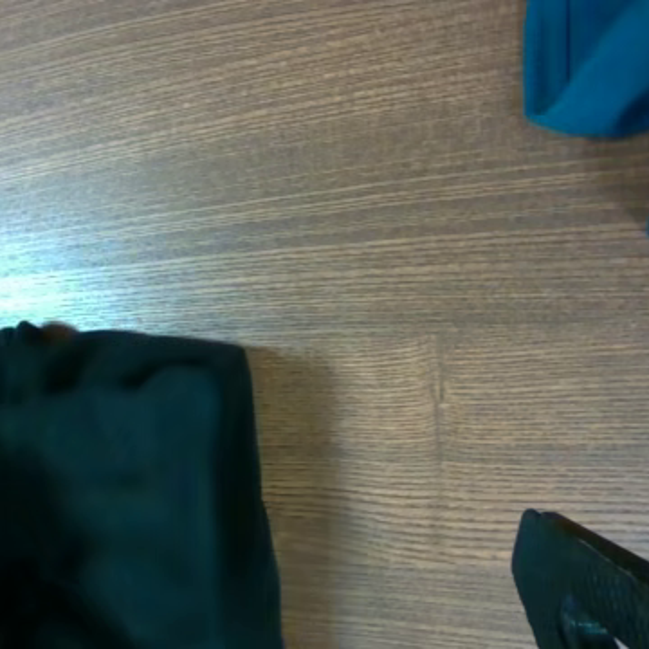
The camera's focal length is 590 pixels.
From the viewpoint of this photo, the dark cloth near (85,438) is 10.8 inches away.
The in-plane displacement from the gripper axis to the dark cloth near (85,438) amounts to 3.0 inches left and 3.7 inches down.
